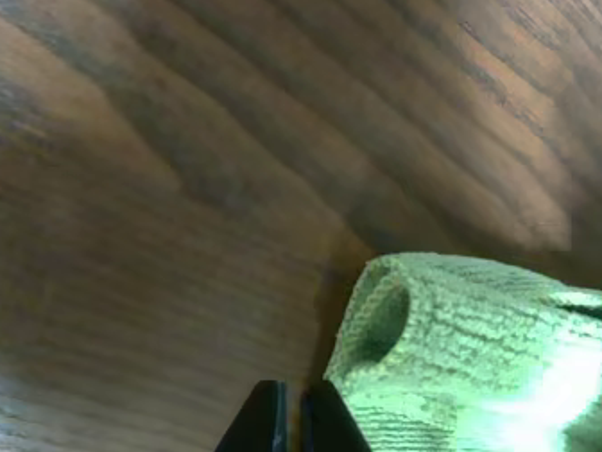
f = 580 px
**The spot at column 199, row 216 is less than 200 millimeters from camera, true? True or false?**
true

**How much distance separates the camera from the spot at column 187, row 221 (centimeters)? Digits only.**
13

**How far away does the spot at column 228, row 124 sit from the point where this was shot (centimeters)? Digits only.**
13

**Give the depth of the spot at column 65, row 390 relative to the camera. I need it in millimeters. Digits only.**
121

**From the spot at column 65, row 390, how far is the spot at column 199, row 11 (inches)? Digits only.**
3

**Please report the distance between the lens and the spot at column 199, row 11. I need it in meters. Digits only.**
0.12

